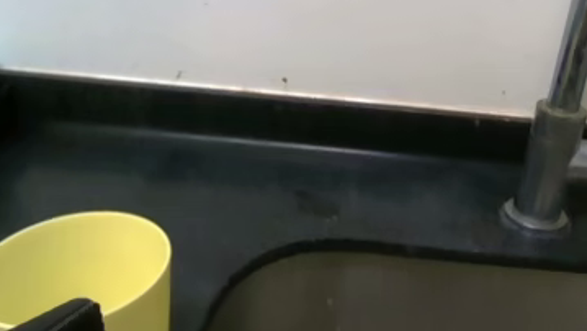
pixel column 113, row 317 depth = 21.4 cm
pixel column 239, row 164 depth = 47.7 cm
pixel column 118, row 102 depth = 52.2 cm
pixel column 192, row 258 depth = 36.7 cm
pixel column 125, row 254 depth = 27.7 cm
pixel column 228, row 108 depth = 50.5 cm
